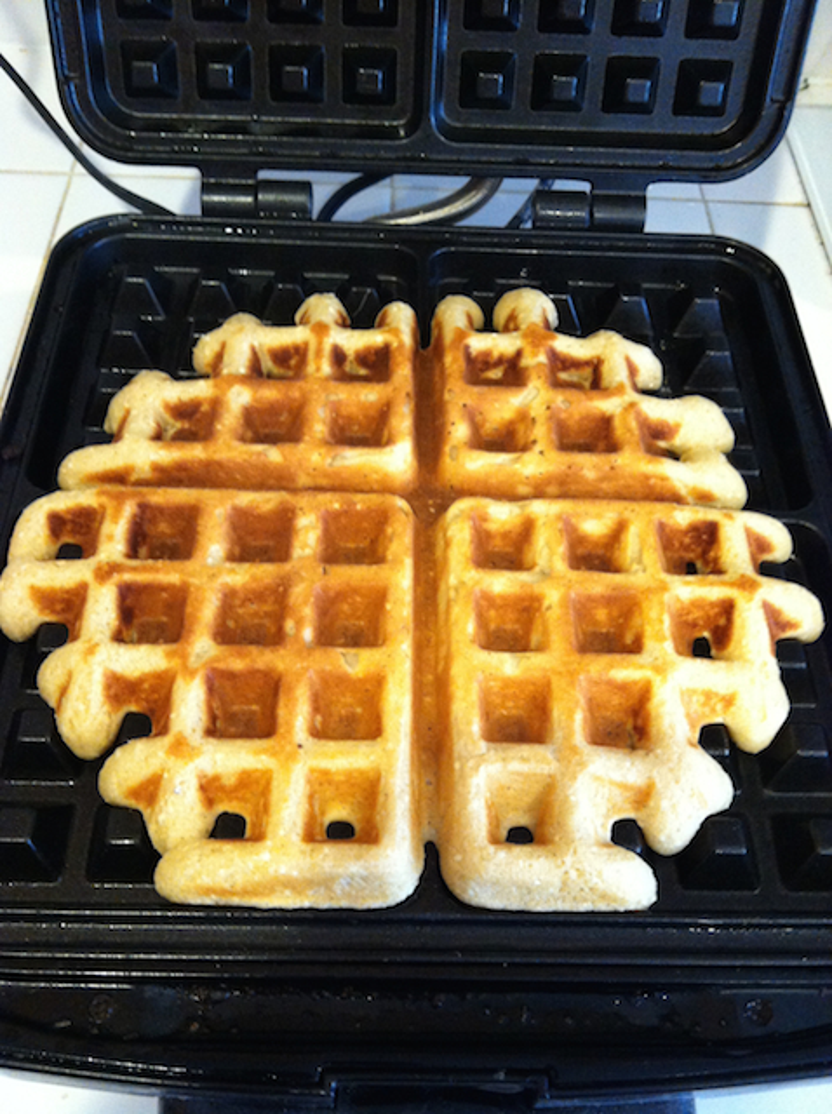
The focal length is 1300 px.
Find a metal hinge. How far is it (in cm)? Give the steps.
Pixel: (589, 209)
Edge pixels: (531, 208), (644, 211)
Size in pixels = √((644 - 531)² + (211 - 208)²) = 113 px
Physical size ≈ 3.7 cm
Depth = focal length · physical size / size in pixels = 1300 · 3.7 / 113 = 42.6 cm
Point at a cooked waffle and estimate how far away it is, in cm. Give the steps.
Pixel: (599, 688)
Edge pixels: (491, 904), (686, 510)
Size in pixels = √((686 - 491)² + (904 - 510)²) = 440 px
Physical size ≈ 11.7 cm
Depth = focal length · physical size / size in pixels = 1300 · 11.7 / 440 = 34.6 cm
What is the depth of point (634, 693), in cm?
34.8
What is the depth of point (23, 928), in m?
0.32
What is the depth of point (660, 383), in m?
0.41
